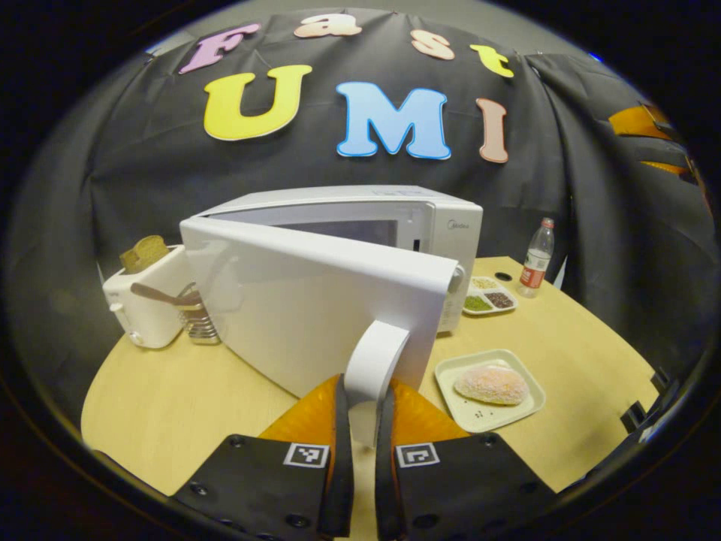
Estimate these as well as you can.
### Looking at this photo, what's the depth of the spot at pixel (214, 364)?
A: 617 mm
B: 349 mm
B

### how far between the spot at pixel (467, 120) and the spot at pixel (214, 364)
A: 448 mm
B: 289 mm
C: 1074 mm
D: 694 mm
C

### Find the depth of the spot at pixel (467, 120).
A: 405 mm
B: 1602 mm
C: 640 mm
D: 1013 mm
C

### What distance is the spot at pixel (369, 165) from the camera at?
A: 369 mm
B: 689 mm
B

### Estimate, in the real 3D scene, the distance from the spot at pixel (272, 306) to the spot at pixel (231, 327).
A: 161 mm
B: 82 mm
A

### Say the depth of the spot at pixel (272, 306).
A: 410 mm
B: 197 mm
B

